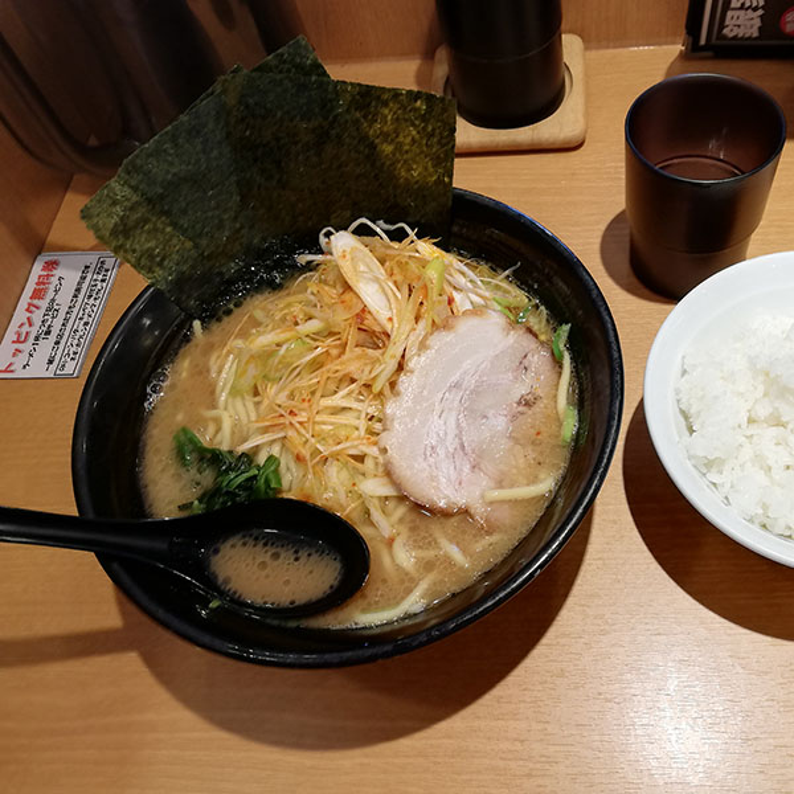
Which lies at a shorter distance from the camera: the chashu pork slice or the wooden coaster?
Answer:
The chashu pork slice.
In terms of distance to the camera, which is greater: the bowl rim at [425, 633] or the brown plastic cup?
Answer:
The brown plastic cup.
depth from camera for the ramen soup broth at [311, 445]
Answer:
446 mm.
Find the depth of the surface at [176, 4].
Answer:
507 mm.
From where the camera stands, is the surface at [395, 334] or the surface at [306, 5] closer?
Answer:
The surface at [395, 334].
